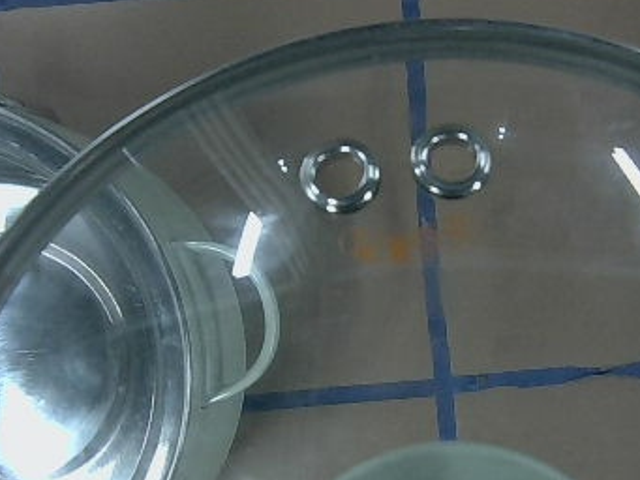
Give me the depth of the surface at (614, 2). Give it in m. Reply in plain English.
0.491 m.
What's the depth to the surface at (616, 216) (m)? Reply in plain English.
That's 0.452 m.
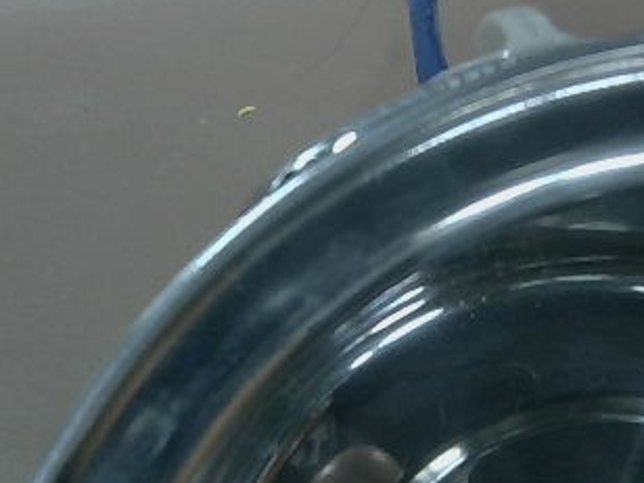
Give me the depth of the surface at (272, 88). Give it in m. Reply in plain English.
0.277 m.
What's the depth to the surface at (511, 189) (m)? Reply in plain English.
That's 0.150 m.
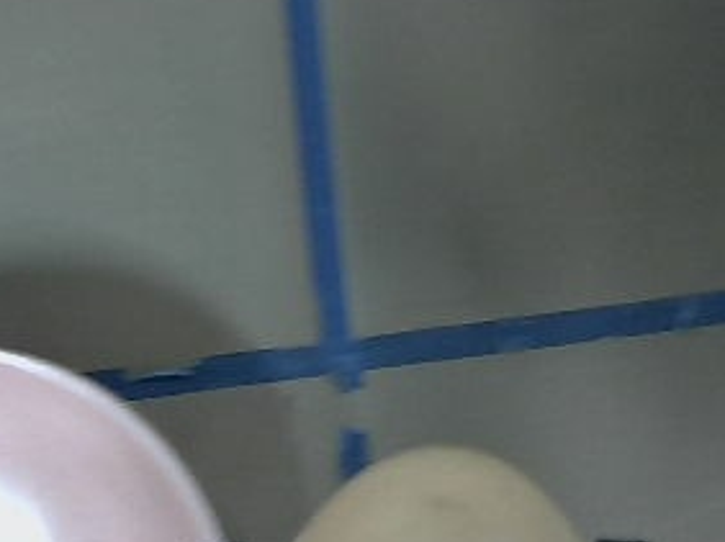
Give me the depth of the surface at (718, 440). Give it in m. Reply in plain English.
0.381 m.
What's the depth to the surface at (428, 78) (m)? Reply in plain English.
That's 0.363 m.
